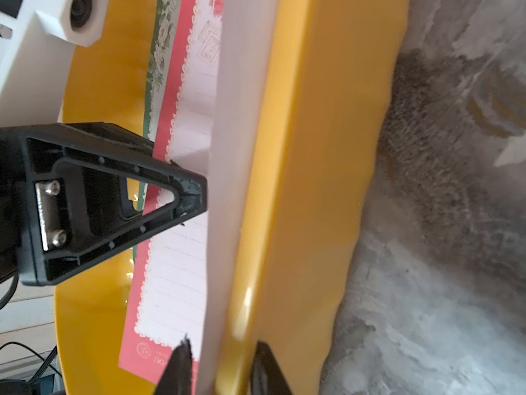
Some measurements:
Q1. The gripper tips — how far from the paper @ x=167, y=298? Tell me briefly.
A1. The gap is 0.079 m.

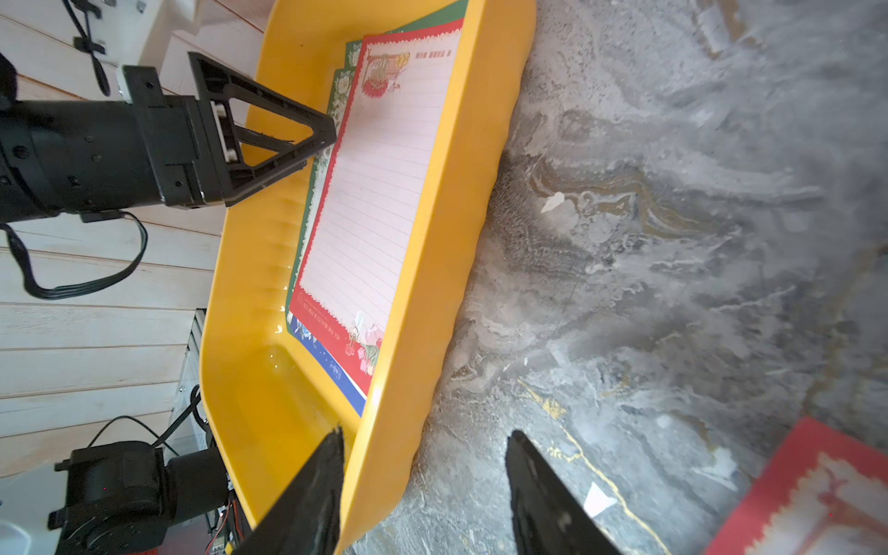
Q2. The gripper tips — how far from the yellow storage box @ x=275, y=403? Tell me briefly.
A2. The gap is 0.240 m.

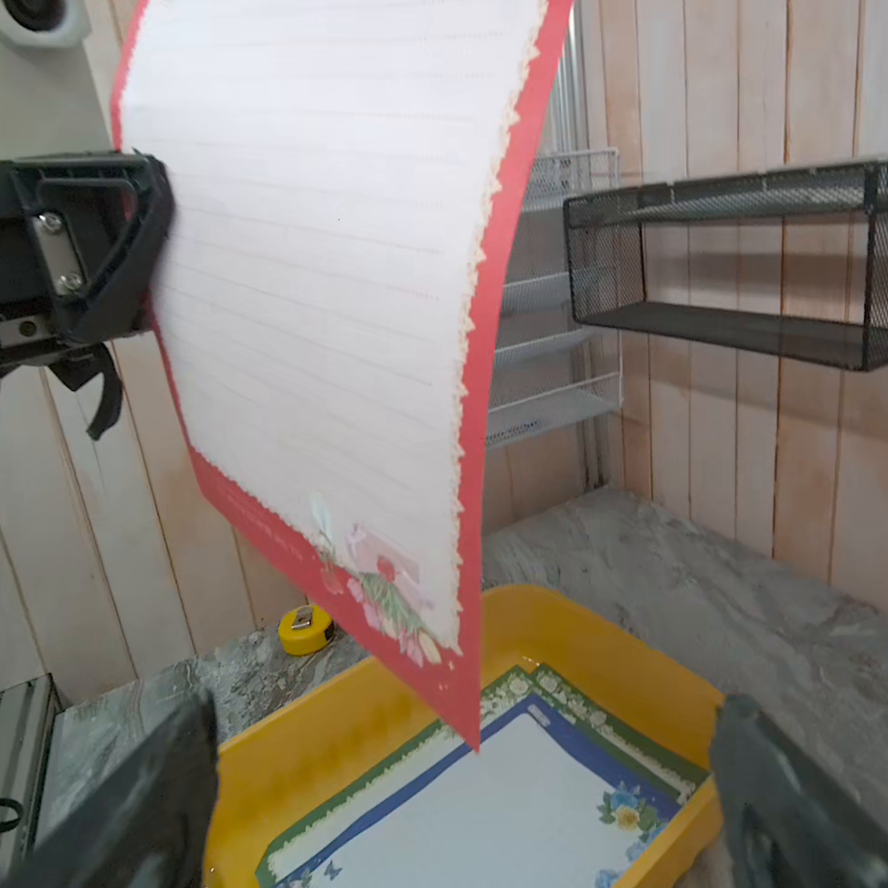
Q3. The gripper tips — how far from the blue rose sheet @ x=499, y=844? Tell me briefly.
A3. The gap is 0.391 m.

